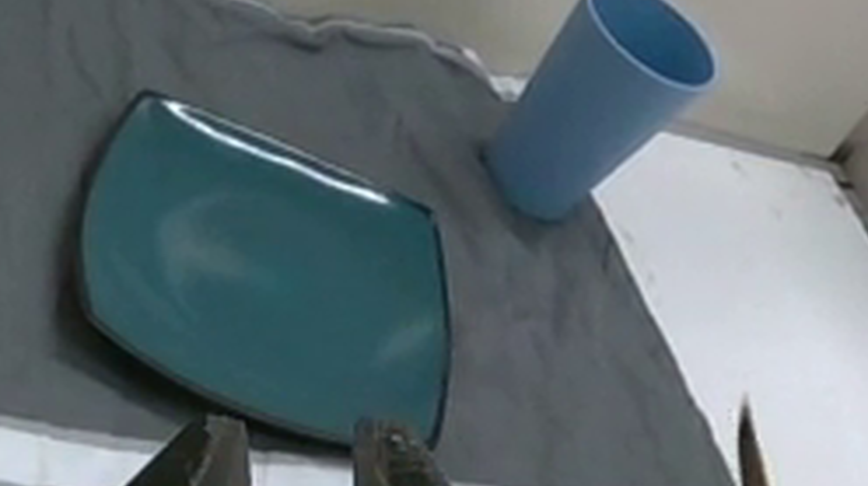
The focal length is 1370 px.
1. To reach the plate at [260, 274], does the blue cup need to go left or right, judging by the image?
A. right B. left
B. left
2. Does the blue cup need to move down or up in the image so that it reaches the plate at [260, 274]?
A. up B. down
B. down
3. Quick one: the blue cup wider than 100 millimeters?
A. No B. Yes
A. No
